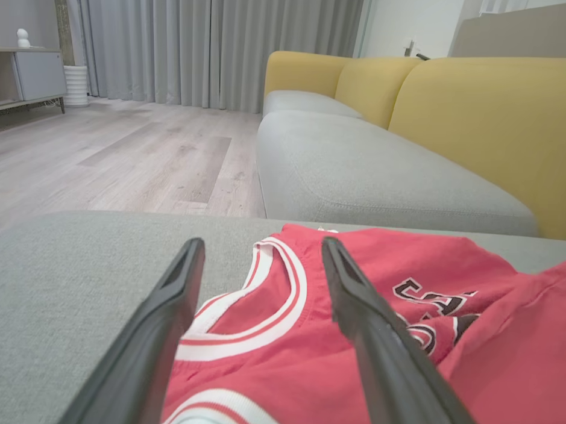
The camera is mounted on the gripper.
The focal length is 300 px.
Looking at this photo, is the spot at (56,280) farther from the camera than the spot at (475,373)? Yes
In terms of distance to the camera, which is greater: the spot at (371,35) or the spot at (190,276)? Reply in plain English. Ranking the spot at (371,35) and the spot at (190,276) by depth, the farther comes out as the spot at (371,35).
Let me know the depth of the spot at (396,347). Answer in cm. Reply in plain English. The depth of the spot at (396,347) is 6.4 centimetres.
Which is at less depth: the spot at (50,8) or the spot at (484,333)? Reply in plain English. Comparing the spot at (50,8) with the spot at (484,333), the nearer to the camera is the spot at (484,333).
